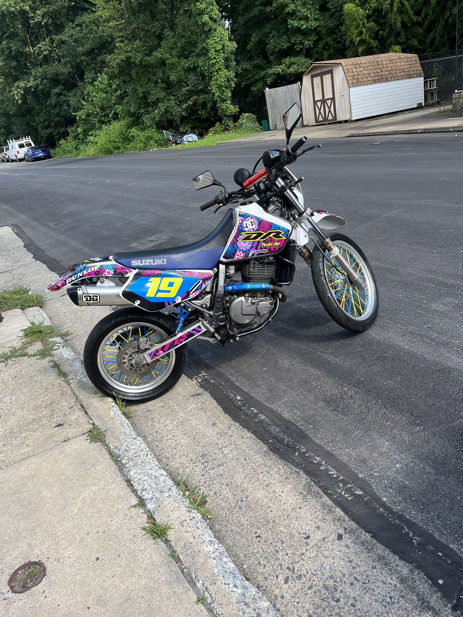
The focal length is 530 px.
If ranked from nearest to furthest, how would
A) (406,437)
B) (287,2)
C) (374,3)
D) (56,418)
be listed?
(406,437) → (56,418) → (374,3) → (287,2)

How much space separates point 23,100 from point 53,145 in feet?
17.7

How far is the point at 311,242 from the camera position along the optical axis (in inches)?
202

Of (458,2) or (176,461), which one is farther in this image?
(458,2)

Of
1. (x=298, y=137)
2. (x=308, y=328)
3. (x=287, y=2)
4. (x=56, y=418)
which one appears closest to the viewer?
(x=56, y=418)

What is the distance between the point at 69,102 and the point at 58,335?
166ft

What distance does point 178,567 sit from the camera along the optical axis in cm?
249

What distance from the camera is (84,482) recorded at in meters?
3.13

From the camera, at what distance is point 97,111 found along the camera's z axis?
152 feet

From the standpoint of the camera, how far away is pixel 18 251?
1020 centimetres

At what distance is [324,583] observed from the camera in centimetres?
235

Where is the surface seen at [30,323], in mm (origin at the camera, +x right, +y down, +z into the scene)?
(-2158, 157, 5727)

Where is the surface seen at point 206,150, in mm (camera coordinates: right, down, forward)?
(-1171, -7424, 25031)

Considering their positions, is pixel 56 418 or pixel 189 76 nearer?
pixel 56 418

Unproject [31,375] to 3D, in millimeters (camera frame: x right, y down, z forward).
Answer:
(-1711, 575, 4570)

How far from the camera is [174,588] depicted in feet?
7.76

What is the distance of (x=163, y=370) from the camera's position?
4137 millimetres

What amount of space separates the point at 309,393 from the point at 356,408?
40cm

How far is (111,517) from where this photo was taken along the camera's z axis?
2.84 meters

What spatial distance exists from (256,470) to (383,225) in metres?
4.98

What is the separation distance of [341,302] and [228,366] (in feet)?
3.60

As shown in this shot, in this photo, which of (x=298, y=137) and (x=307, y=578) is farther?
(x=298, y=137)

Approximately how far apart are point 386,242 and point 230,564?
4.89 m
